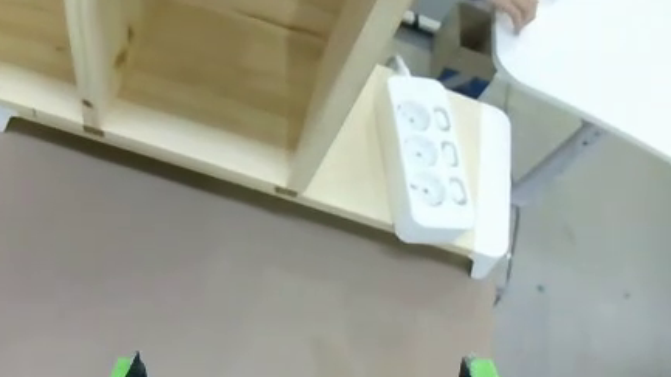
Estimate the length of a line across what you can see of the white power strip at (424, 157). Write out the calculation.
Real span ~ 8.0 cm
Endpoints: (384, 164), (460, 152)
Apparent span = sqrt((460 - 384)**2 + (164 - 152)**2) = 77 px
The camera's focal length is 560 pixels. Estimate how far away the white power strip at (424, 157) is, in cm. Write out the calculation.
Depth = focal length * real span / apparent span = 560 * 8.0 / 77 = 58.2 cm
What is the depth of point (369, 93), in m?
0.61
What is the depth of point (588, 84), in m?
0.81
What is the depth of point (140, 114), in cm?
51.3
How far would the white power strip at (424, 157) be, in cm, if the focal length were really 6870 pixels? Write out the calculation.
Depth = focal length * real span / apparent span = 6870 * 8.0 / 77 = 713.8 cm
